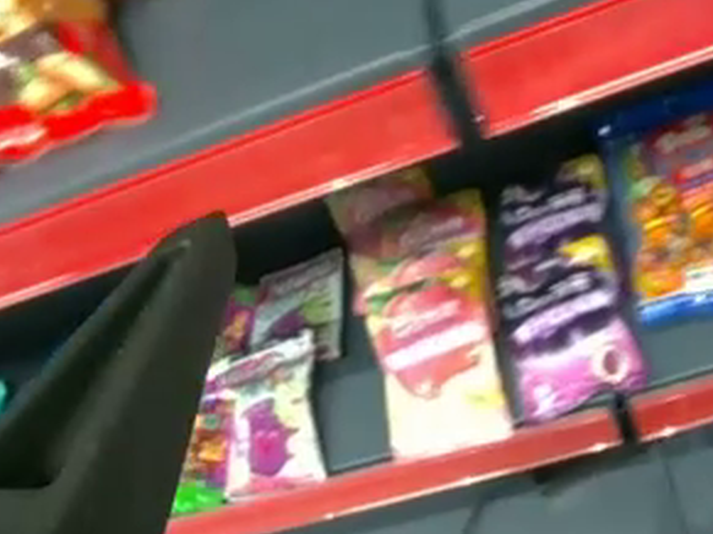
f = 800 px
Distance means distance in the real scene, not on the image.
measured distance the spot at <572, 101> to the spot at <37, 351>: 32.0 inches
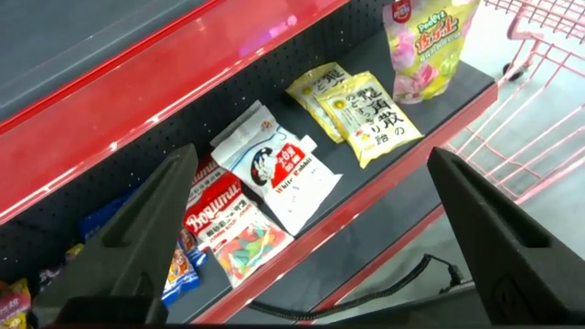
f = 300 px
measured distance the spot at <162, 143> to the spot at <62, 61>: 17.5 inches
